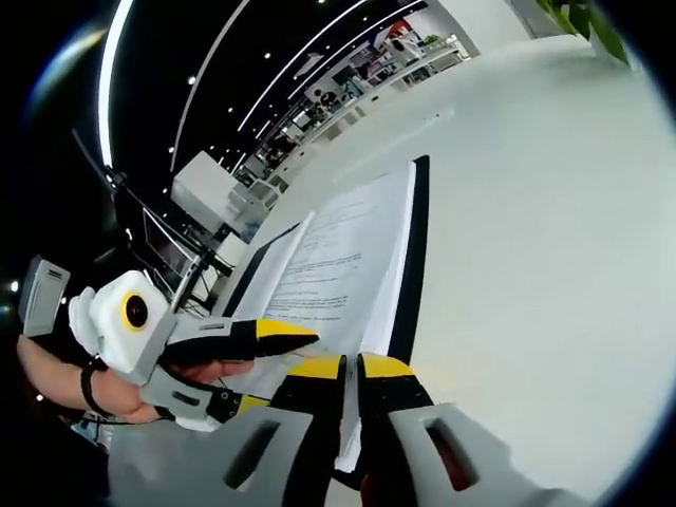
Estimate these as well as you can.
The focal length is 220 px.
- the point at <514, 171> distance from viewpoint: 13.1 cm.
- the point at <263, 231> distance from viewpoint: 68.0 cm.
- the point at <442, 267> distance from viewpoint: 13.7 cm.
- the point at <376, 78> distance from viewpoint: 266.6 cm.
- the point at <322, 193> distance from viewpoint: 44.6 cm.
